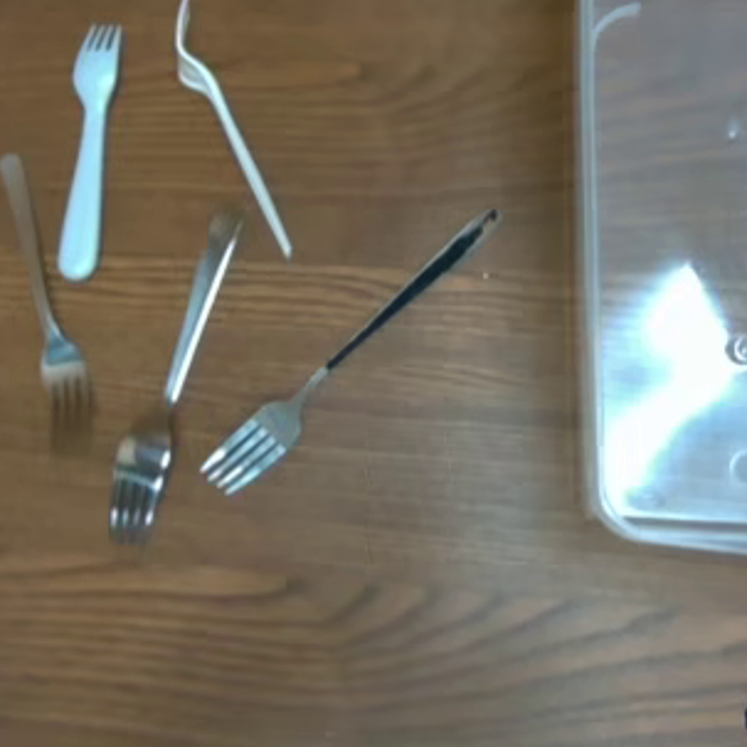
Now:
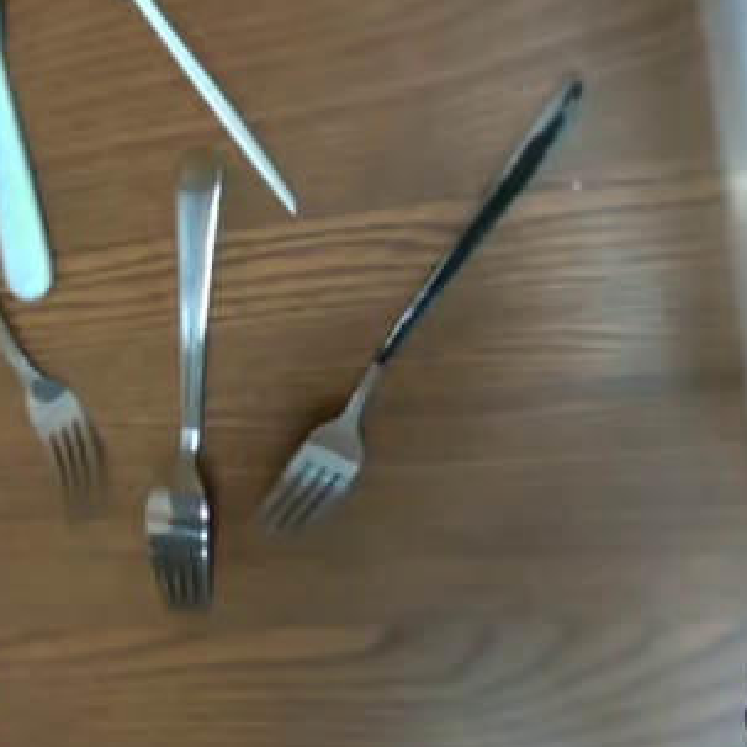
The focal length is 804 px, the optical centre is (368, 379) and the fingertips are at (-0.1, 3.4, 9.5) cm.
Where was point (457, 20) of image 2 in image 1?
[425, 161]
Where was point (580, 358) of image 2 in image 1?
[470, 390]
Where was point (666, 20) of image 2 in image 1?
[557, 189]
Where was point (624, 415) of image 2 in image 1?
[495, 434]
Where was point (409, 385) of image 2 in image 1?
[344, 389]
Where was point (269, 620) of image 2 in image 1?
[193, 559]
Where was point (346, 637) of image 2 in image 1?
[254, 581]
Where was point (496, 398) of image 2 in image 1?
[406, 408]
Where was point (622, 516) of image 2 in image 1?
[483, 509]
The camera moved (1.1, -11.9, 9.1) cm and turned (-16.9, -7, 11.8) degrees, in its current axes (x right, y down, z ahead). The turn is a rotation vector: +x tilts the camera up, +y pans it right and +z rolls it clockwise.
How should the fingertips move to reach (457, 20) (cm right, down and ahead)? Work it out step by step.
In image 1: (425, 161)
Lens distortion: small
Corrected for the turn = (425, 161) rotated by (16.9, 7, -11.8) degrees = (460, -149)
Parallax in y = -149 - 20 = -169 px
Pixels from centre = -149 - 379 = -528 px
Depth = (focal length * move down - pixels from centre * move ahead) / parallax = (804 * (-11.9) - (-528) * 9.1) / (-169) = (-9567.6 - (-4804.8)) / (-169) = -4762.8 / (-169) = 28.2 cm
Right of the camera = (x - centre x) * depth / focal length = (457 - 368) * 28.2 / 804 = 3.1 cm
Down from the camera = (y - centre y) * depth / focal length = (20 - 379) * 28.2 / 804 = -12.6 cm
From the fingertips = (right, down, depth) - fingertips = (3.1, -12.6, 28.2) - (-0.1, 3.4, 9.5) = (3.2, -16.0, 18.7) cm
Between the fingers? no
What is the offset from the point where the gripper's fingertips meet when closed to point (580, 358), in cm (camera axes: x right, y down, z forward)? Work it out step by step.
In image 1: (470, 390)
Lens distortion: small
Corrected for the turn = (470, 390) rotated by (16.9, 7, -11.8) degrees = (553, 112)
Parallax in y = 112 - 358 = -246 px
Pixels from centre = 112 - 379 = -267 px
Depth = (focal length * move down - pixels from centre * move ahead) / parallax = (804 * (-11.9) - (-267) * 9.1) / (-246) = (-9567.6 - (-2429.7)) / (-246) = -7137.9 / (-246) = 29.0 cm
Right of the camera = (x - centre x) * depth / focal length = (580 - 368) * 29.0 / 804 = 7.6 cm
Down from the camera = (y - centre y) * depth / focal length = (358 - 379) * 29.0 / 804 = -0.8 cm
From the fingertips = (right, down, depth) - fingertips = (7.6, -0.8, 29.0) - (-0.1, 3.4, 9.5) = (7.7, -4.2, 19.5) cm
Between the fingers? no
